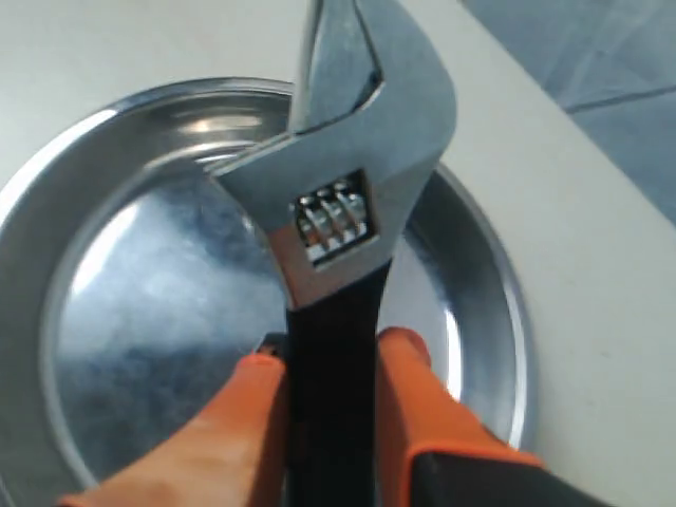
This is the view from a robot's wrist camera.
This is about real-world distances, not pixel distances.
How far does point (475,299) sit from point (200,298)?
Going straight from point (200,298) to point (475,299) covers 13.0 cm.
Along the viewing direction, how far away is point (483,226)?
The z-distance from the camera to point (483,226) is 24.8 cm.
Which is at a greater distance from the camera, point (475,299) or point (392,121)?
Comparing point (475,299) with point (392,121), the object at greater depth is point (475,299).
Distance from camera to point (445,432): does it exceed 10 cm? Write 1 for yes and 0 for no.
0
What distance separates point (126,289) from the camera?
Point (126,289) appears at a camera distance of 23.8 cm.
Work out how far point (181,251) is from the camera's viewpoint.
In this image, the depth of point (181,251) is roughly 25.0 cm.
